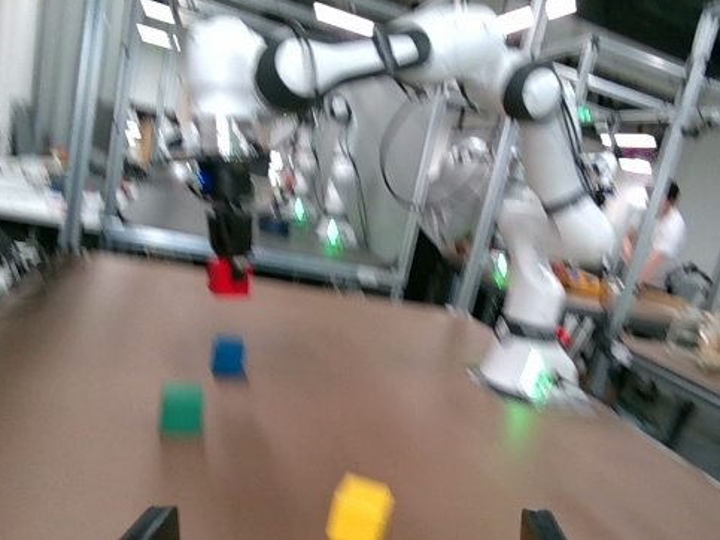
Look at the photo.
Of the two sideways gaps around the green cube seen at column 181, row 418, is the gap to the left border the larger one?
No
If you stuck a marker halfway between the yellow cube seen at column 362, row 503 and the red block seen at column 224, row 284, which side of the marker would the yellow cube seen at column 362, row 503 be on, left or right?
Right
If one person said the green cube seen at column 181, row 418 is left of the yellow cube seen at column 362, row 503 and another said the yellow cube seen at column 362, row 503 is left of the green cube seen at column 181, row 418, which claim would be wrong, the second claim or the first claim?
The second claim
